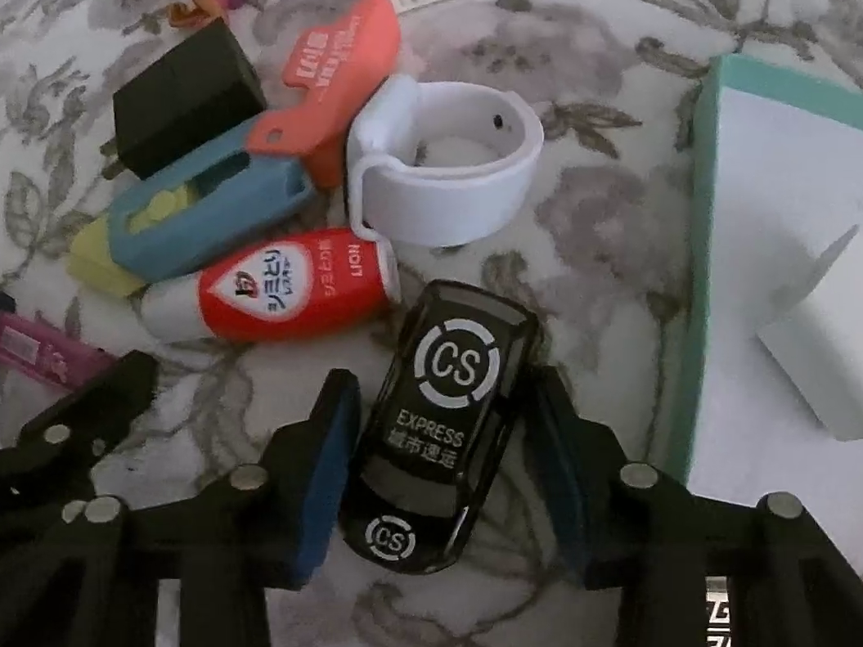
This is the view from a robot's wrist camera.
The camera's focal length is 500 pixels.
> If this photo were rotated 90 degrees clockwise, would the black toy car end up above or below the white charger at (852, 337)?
above
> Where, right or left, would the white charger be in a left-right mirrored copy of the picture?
left
